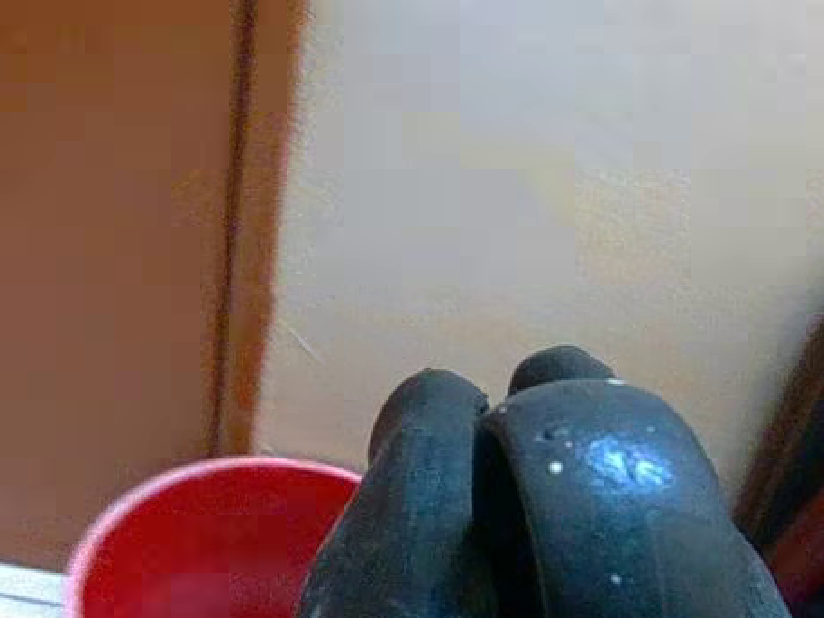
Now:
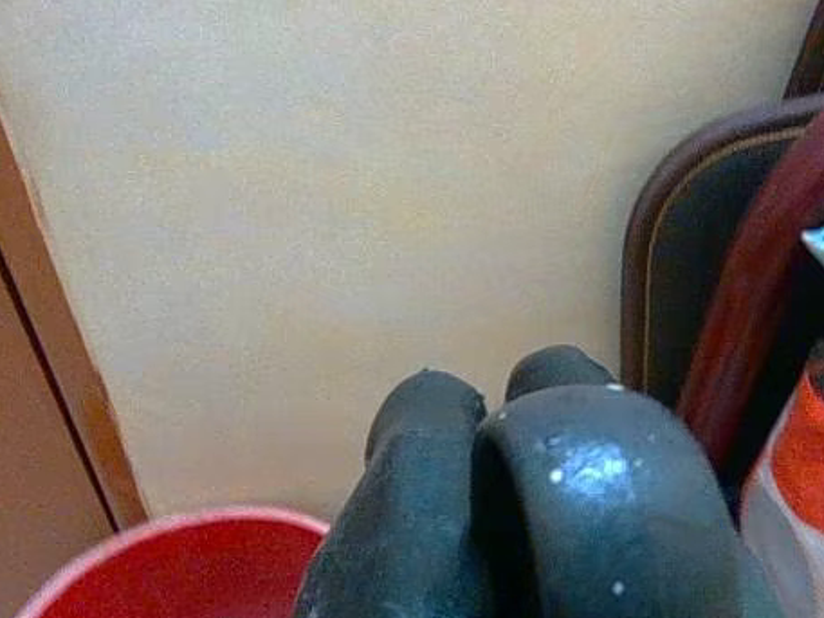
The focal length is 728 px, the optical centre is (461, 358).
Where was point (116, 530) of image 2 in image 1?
[211, 455]
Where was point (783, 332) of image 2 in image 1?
out of view
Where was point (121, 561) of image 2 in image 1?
[220, 481]
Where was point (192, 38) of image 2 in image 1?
[501, 19]
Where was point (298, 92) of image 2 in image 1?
[572, 97]
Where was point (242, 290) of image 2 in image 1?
[438, 262]
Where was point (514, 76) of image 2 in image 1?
[770, 145]
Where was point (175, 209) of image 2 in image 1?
[414, 168]
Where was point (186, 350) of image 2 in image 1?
[361, 301]
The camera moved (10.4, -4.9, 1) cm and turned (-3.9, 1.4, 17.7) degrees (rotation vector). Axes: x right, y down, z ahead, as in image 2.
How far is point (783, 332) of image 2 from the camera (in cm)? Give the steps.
In image 1: out of view, so can't triangulate
Depth ≈ 47.0 cm
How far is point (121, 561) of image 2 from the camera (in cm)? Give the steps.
In image 1: (220, 481)
Lens distortion: small
Corrected for the turn = (220, 481) rotated by (3.9, -1.4, -17.7) degrees = (245, 502)
Disparity in x = 245 - 121 = 124 px
Pixels from centre = 245 - 461 = -216 px
Depth = (focal length · move right - pixels from centre · move ahead) / disparity = (728 · 10.4 - (-216) · 1) / 124 = (7571.2 - (-216)) / 124 = 7787.2 / 124 = 62.8 cm
